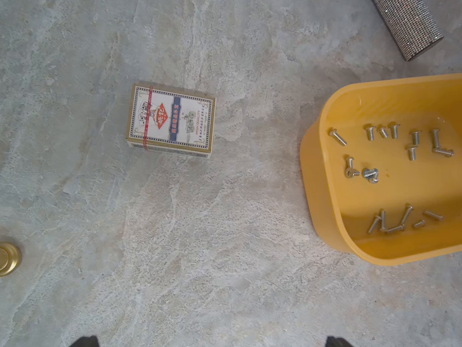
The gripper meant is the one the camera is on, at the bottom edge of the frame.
<question>Could you tell me the side and height adjustment to line the gripper up with the glittery tube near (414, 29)?</question>
<answer>241 mm right and 126 mm up</answer>
<question>how far forward must the claw go to be level with the glittery tube</question>
<answer>295 mm</answer>
